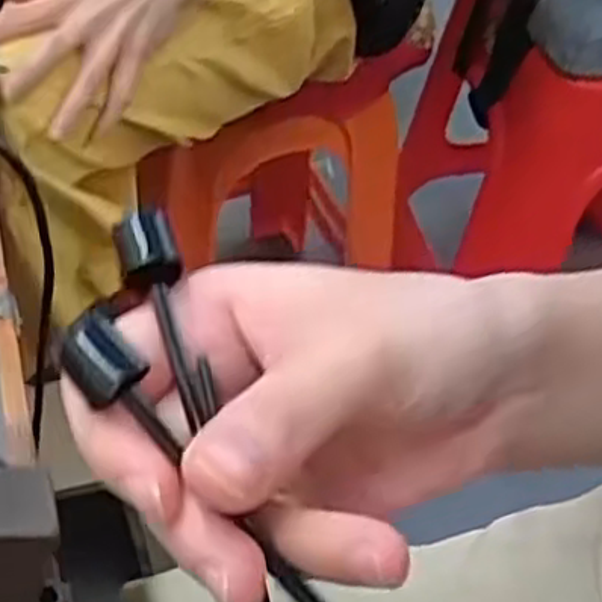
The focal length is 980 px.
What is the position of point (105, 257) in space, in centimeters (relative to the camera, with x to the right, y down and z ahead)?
(-16.7, -3.6, 83.0)

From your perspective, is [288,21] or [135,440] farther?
[288,21]

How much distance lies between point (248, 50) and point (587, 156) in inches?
16.40

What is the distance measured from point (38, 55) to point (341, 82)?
0.381m

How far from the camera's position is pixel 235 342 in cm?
23.2

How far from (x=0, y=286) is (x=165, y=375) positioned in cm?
19.3

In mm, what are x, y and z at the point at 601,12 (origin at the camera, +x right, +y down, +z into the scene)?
(269, -259, 1011)

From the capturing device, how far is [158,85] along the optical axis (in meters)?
0.740

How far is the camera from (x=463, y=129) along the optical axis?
54.83 inches

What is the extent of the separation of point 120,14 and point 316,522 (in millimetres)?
561

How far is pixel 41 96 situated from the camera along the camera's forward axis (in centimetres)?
66.2

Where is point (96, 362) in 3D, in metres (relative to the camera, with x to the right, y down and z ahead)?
(-0.041, 0.012, 0.191)

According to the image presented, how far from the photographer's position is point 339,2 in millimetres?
869

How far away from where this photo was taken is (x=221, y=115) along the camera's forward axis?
34.01 inches

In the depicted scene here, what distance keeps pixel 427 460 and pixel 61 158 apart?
0.527 meters

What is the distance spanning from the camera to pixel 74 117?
68.4 centimetres

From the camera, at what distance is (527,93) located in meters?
1.066

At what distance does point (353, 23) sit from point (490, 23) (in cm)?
34.2

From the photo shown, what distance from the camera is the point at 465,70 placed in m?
1.223
